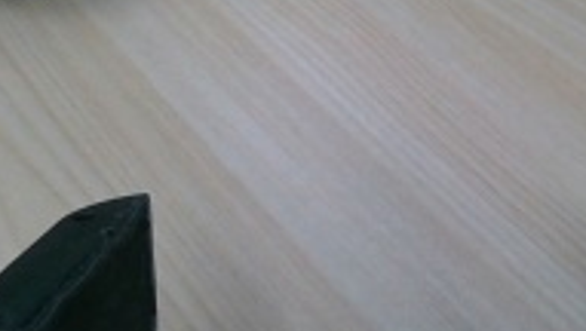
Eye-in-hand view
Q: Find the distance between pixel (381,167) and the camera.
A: Approximately 15.1 centimetres.
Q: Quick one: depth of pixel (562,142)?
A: About 15.1 centimetres.
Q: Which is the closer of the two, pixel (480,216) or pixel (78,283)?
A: That's pixel (78,283).
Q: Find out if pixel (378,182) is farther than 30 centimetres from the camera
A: No
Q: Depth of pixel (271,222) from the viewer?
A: About 14.5 centimetres.
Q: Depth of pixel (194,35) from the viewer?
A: 17.7 centimetres from the camera.
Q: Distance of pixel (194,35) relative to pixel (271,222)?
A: Straight line: 6.0 centimetres.
